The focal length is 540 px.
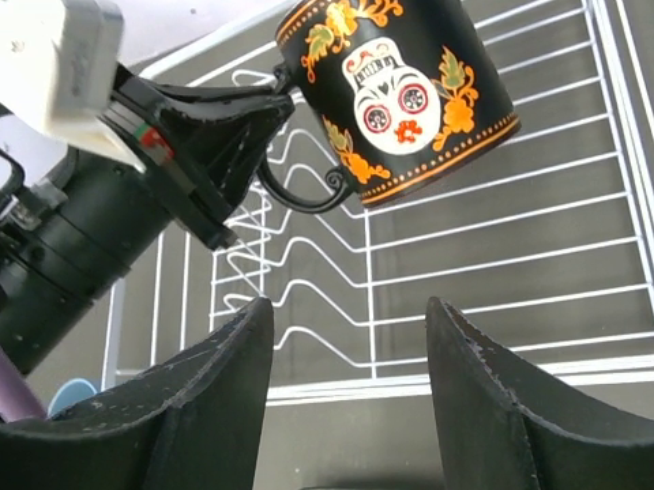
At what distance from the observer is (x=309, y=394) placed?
1.471ft

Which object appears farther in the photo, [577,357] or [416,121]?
[577,357]

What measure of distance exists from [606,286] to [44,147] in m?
0.813

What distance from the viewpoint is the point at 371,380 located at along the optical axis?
41.8cm

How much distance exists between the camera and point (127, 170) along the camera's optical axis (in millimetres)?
243

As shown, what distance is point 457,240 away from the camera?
1.331 ft

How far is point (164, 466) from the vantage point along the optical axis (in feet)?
0.218

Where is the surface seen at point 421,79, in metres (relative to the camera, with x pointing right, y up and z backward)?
(0.047, 0.081, -0.257)

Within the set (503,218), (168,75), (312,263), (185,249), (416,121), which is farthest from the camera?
(168,75)

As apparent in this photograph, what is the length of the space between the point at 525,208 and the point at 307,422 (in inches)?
9.63

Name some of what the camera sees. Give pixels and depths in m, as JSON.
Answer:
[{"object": "mug", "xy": [397, 68], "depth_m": 0.257}]

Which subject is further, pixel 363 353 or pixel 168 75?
pixel 168 75

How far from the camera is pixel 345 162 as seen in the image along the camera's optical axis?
11.39 inches

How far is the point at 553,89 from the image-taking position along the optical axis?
0.388 meters

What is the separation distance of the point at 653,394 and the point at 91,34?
1.133 ft

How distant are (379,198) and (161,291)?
0.373 meters

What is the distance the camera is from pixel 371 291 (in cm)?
43.9

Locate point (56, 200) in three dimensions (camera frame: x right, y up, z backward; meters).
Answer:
(-0.118, 0.020, -0.241)
